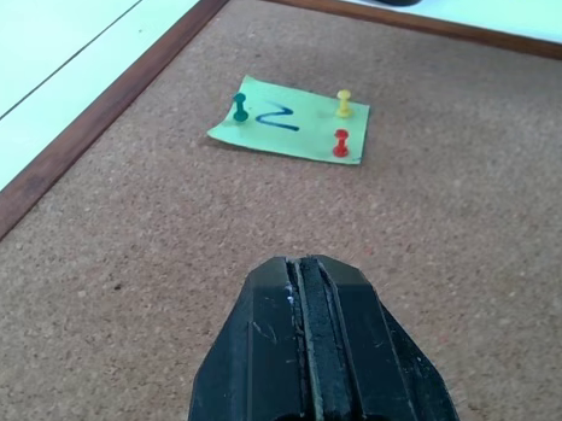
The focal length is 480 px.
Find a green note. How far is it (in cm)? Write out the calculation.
Location: (292, 122)
Edge pixels: (231, 108), (363, 139)
Span in pixels = √((363 - 231)² + (139 - 108)²) = 136 px
Physical span ≈ 7.0 cm
Distance = focal length · physical span / span in pixels = 480 · 7.0 / 136 = 24.7 cm
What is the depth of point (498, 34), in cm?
30.9
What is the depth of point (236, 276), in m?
0.184
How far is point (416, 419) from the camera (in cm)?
5.9
